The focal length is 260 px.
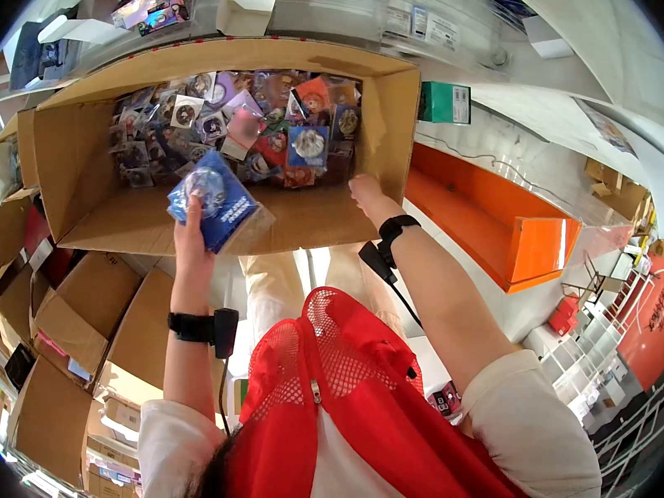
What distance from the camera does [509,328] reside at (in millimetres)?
2061

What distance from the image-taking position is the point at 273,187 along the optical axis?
720mm

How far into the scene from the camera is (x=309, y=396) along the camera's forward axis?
0.254 meters

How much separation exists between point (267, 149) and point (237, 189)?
0.367 m

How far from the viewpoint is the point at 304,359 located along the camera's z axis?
324 mm

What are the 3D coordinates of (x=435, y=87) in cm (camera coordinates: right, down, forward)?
(20.8, -32.5, 40.7)

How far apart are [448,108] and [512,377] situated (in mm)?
507

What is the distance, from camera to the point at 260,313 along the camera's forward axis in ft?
1.905

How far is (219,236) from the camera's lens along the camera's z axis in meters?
0.318

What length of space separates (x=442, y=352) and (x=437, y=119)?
1.471 feet

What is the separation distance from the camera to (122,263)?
36.63 inches

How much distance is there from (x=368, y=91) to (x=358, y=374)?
65.5 centimetres

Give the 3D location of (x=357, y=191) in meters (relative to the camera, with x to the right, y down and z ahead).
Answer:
(0.044, -0.099, 0.430)

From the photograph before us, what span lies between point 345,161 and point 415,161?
0.234m

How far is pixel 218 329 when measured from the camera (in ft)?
0.987

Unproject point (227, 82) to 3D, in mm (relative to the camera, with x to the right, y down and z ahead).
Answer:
(-271, -432, 516)

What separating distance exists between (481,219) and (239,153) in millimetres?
696

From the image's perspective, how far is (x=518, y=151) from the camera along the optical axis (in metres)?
1.060
